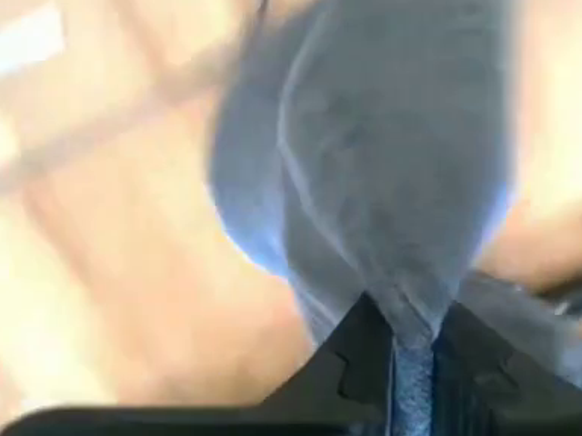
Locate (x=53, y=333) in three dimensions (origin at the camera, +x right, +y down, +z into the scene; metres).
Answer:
(-0.145, 0.072, 0.325)

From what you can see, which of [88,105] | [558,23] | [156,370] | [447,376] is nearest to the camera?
[447,376]

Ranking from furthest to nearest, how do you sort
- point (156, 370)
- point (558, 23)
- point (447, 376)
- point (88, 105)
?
point (156, 370), point (88, 105), point (558, 23), point (447, 376)

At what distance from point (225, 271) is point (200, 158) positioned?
6.9 centimetres

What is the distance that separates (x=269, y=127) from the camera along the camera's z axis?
27.4 centimetres

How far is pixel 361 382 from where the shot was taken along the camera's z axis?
0.063 m

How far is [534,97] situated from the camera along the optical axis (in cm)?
26.6

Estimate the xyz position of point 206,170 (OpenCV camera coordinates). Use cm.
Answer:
(-4.6, -2.7, 29.1)

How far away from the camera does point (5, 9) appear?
0.913ft

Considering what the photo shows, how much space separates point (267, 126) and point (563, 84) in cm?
16.8

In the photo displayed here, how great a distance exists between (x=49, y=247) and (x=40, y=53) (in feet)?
0.354

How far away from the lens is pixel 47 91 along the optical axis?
0.287 meters

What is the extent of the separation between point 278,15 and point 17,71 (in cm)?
14.2

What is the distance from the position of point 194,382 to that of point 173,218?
0.361 ft

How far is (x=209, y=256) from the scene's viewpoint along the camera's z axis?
0.303m

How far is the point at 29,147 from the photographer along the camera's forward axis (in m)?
0.295

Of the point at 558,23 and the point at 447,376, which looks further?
the point at 558,23

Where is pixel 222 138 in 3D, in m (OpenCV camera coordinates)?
(-0.037, -0.044, 0.286)

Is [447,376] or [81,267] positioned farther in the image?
[81,267]

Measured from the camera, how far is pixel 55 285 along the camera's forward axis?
1.036ft

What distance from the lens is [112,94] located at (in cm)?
28.5

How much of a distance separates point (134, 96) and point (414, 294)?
0.782 feet

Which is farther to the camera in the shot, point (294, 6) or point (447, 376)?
point (294, 6)
